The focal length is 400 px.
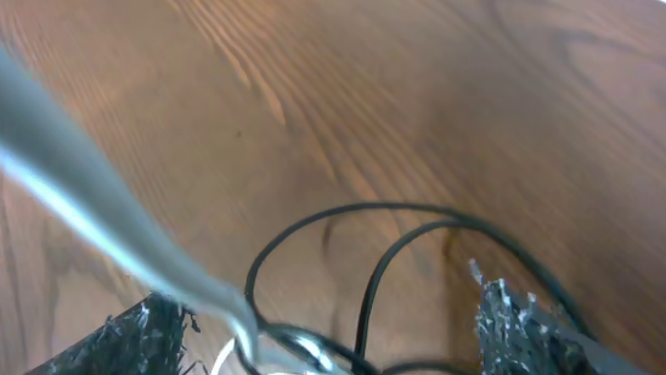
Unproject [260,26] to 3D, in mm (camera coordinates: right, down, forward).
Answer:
(-79, -174, 421)

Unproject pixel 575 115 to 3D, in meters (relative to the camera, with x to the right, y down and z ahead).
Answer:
(0.199, -0.060, 0.328)

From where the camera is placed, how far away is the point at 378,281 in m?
0.28

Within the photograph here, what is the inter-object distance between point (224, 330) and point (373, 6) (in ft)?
1.13

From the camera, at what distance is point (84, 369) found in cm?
6.3

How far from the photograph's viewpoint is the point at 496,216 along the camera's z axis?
295 mm

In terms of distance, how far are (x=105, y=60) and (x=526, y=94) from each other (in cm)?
43.2

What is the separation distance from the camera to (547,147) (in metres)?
0.32

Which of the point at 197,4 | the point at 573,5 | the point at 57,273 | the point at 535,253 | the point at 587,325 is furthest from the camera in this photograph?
the point at 197,4

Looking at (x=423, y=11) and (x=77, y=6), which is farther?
(x=77, y=6)

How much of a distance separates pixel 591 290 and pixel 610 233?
46 mm

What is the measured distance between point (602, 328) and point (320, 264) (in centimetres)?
18.6

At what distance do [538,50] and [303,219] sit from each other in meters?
0.27

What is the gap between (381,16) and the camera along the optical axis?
408 mm

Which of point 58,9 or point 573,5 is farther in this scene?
point 58,9

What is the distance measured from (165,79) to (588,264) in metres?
0.40

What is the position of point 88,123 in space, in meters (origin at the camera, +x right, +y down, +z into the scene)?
(-0.245, -0.064, 0.383)

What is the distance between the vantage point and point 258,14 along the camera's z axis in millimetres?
431

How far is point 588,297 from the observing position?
263 mm

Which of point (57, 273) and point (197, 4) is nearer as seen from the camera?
point (57, 273)

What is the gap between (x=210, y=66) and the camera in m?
0.40

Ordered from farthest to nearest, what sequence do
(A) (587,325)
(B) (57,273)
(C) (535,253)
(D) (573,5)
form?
(D) (573,5), (B) (57,273), (C) (535,253), (A) (587,325)

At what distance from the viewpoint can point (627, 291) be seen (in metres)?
0.26
